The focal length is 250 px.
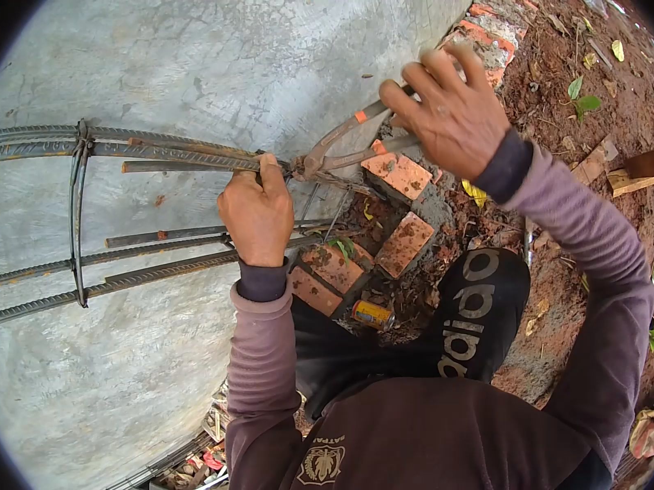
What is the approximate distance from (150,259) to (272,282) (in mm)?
189

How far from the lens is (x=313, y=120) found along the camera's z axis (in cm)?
36.5

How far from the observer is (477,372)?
0.983 ft

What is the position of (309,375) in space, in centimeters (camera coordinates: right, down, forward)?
(-3.8, 27.5, 47.9)

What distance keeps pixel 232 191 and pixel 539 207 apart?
28.5 centimetres

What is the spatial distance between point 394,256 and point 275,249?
0.44 metres

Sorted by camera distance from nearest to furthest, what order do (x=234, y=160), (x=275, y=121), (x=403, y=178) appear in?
(x=234, y=160) → (x=275, y=121) → (x=403, y=178)

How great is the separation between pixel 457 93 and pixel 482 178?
0.08 meters

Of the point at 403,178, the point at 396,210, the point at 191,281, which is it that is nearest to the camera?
the point at 191,281

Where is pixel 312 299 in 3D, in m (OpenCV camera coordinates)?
(-0.041, 0.152, 0.688)

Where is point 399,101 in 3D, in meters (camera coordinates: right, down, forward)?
(0.061, -0.125, 0.184)

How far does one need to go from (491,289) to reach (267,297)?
0.27 metres

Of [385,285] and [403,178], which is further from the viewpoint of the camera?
[385,285]

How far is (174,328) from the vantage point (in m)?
0.42

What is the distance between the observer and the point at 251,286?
0.23 meters

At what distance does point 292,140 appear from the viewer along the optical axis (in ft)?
1.18

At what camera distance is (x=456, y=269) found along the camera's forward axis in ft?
1.09

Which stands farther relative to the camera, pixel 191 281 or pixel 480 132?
pixel 191 281

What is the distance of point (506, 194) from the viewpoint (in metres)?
0.18

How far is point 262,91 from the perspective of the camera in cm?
25.0

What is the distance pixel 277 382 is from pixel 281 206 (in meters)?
0.21

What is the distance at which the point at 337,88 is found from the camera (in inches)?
13.58
